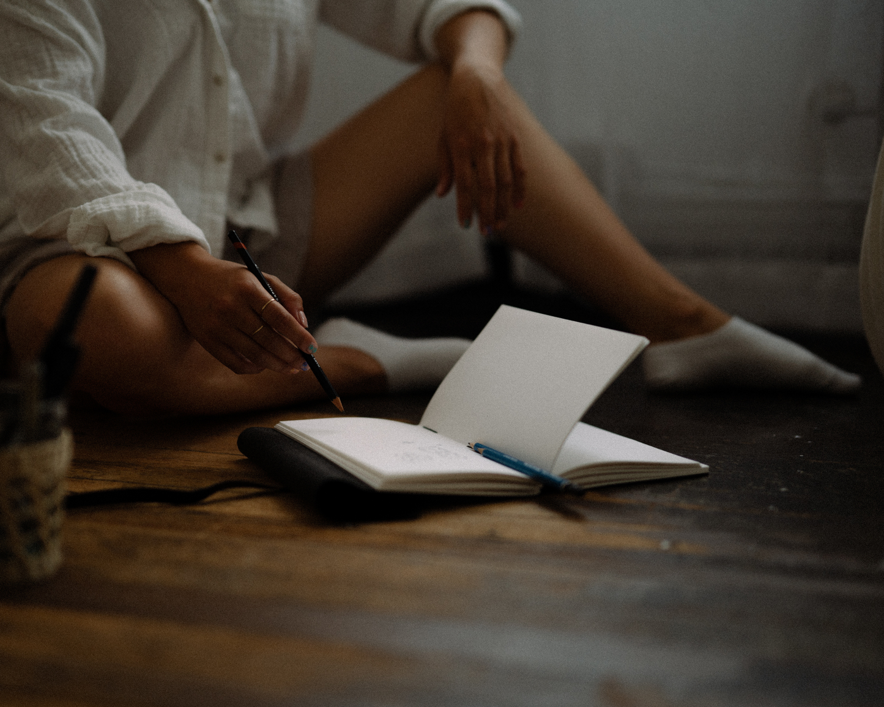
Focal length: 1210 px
camera to the black pencil seen at [270, 290] distance pls
Measure in inches.
Answer:
~31.4 in
Compute the real length of the open notebook. Measure in inches.
Answer:
~10.5 in
At what distance from the camera does the blue pencil seen at [526, 468] appear (inches)?
Answer:
~28.6 in
Not the length, the width: how wide is the blue pencil seen at [526, 468] (inches)?
Answer:
~0.3 in
